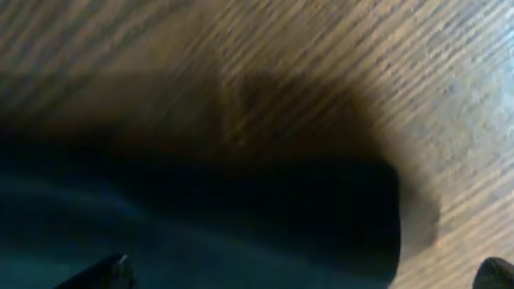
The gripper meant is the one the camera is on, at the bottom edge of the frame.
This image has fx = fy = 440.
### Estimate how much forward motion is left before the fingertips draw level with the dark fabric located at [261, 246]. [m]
0.016 m.

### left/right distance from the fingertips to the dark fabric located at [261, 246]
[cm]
1.1 cm to the left.

